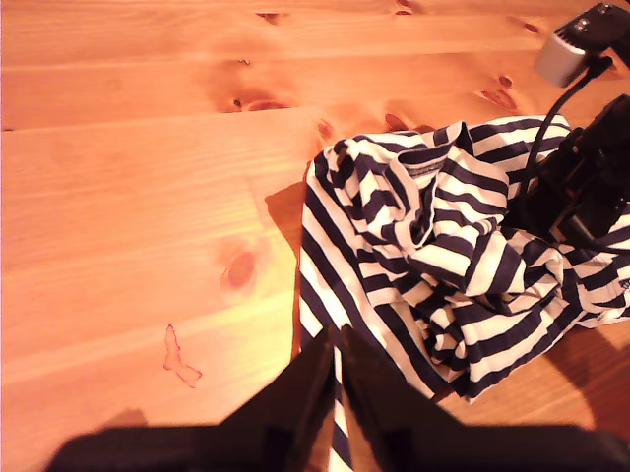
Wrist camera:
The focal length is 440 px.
Relative to the camera, the surface at (338,87) sits at a depth of 376 millimeters.
From the look of it, the surface at (319,158) is 320 millimeters from the camera.
The surface at (206,49) is at a depth of 346 millimeters.
The photo places the surface at (292,383) at a depth of 95 millimeters.
The distance from the camera to the surface at (272,408) is 85 millimeters.
